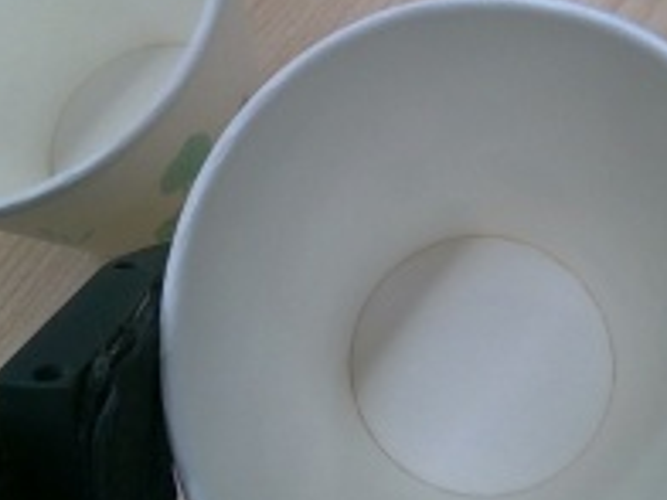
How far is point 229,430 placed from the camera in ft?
0.287

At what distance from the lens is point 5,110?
0.163m

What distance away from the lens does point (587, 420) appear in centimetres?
12.2

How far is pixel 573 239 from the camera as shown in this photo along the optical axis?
0.123 m

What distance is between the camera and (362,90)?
9.2 cm

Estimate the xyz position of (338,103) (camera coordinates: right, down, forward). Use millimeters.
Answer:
(1, -18, 92)

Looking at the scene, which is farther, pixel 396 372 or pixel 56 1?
pixel 56 1

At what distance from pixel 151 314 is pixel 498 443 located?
69 millimetres

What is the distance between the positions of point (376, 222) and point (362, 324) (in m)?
0.026

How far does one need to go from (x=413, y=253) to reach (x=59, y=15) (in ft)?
0.299

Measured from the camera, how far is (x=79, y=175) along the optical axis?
0.302ft

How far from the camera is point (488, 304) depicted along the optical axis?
0.447 feet

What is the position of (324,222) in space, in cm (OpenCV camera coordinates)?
(-0.1, -0.4, 10.7)

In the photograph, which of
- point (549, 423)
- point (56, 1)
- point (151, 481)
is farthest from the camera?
point (56, 1)

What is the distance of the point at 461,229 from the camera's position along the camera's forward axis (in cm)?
13.7

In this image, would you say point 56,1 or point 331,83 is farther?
point 56,1

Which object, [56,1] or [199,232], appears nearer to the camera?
[199,232]

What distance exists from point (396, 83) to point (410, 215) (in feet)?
0.120

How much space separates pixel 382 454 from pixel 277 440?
0.037 metres

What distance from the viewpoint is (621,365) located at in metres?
0.120

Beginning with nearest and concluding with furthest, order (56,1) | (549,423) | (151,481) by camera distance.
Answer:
1. (151,481)
2. (549,423)
3. (56,1)

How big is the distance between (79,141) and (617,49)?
13.5cm

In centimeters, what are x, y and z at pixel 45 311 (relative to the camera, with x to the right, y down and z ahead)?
(-6.6, 1.4, 17.3)
